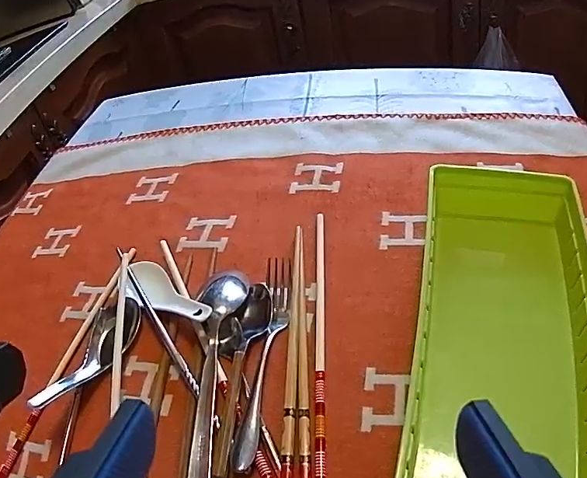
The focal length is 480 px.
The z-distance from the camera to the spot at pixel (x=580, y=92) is 90.0 centimetres.
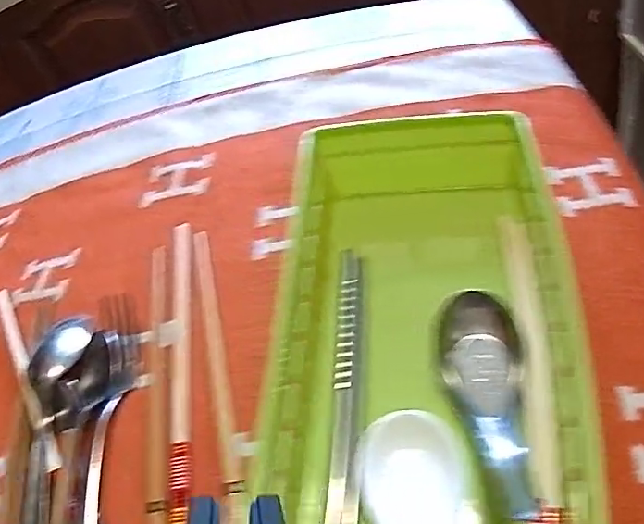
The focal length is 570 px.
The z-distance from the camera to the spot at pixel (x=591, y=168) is 31.4 centimetres.
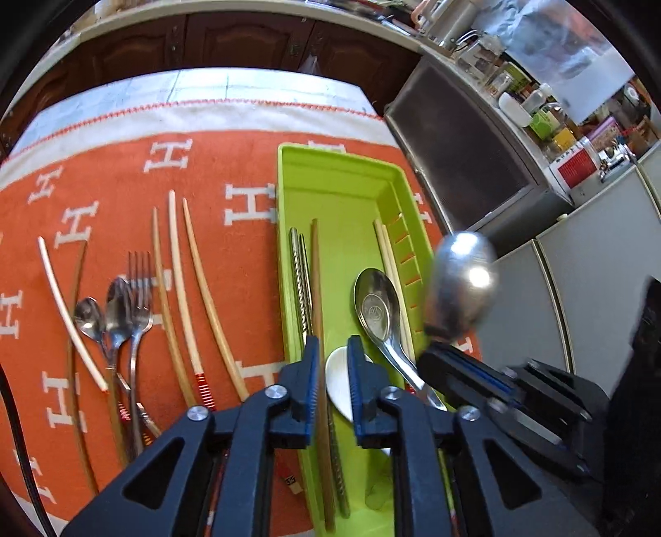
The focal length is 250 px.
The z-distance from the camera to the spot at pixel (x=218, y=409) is 13.9 centimetres.
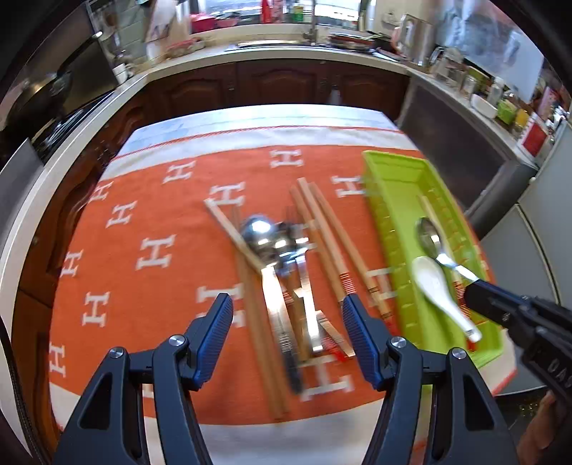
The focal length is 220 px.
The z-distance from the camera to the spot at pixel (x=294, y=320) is 19.4 centimetres.
